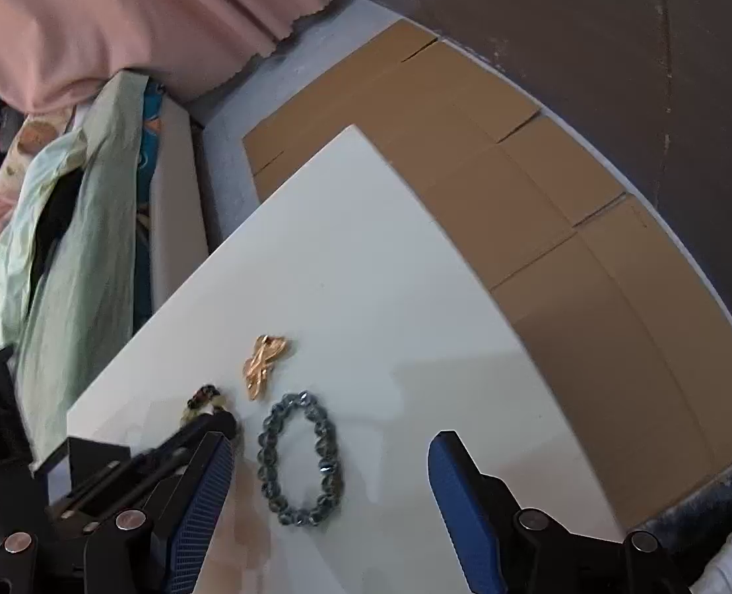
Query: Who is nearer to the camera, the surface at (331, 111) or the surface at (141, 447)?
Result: surface at (141, 447)
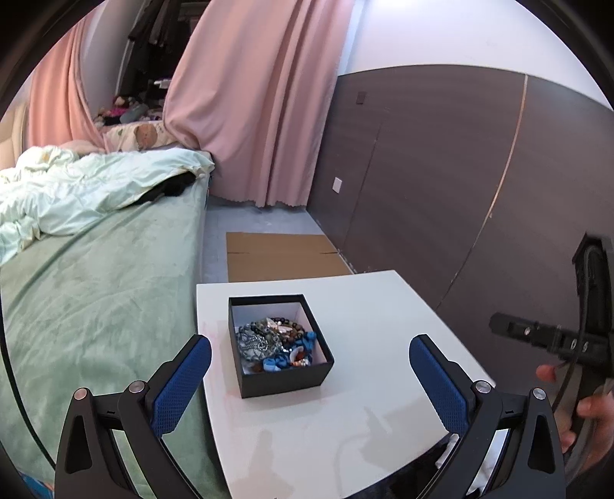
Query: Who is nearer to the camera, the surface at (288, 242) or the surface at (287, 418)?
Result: surface at (287, 418)
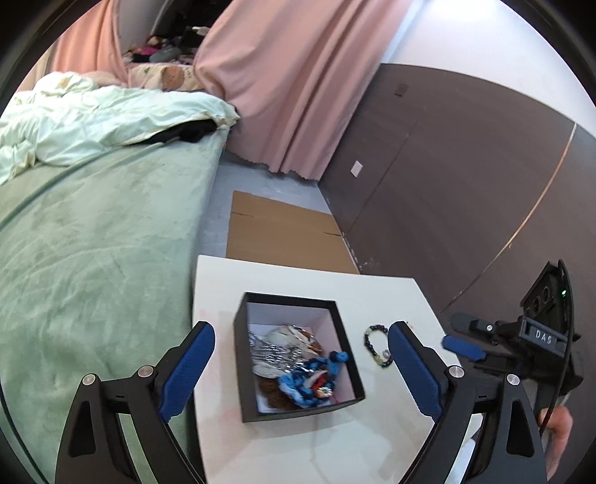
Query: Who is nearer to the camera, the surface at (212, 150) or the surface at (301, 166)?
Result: surface at (212, 150)
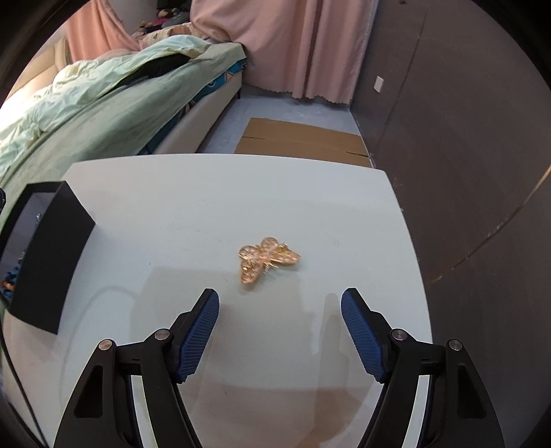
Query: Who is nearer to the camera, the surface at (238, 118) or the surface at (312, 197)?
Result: surface at (312, 197)
